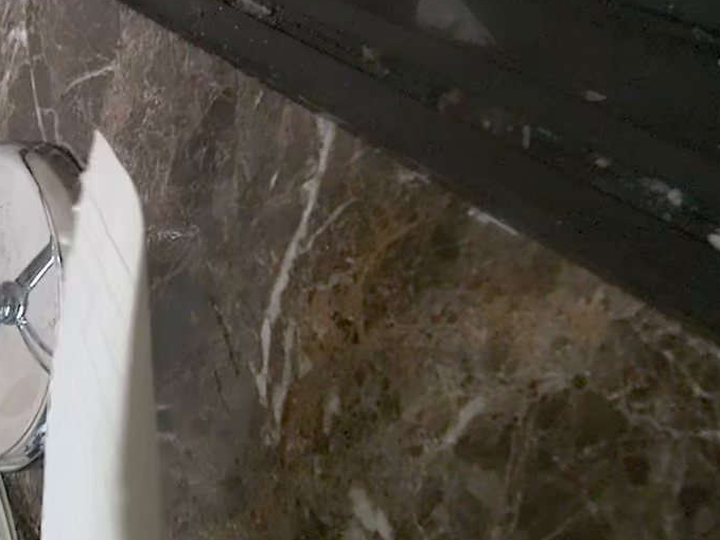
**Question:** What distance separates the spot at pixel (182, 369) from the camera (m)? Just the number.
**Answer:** 0.259

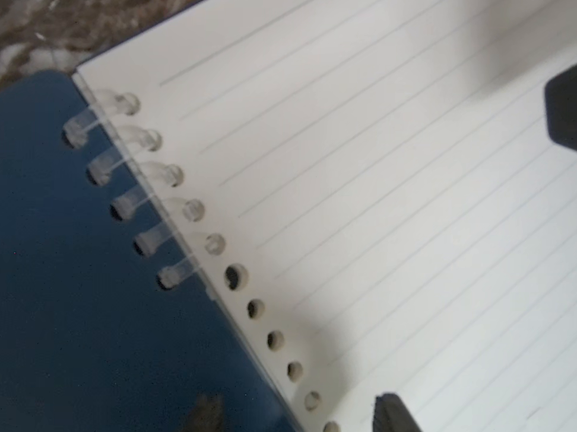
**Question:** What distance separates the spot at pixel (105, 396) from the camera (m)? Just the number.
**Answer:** 0.100

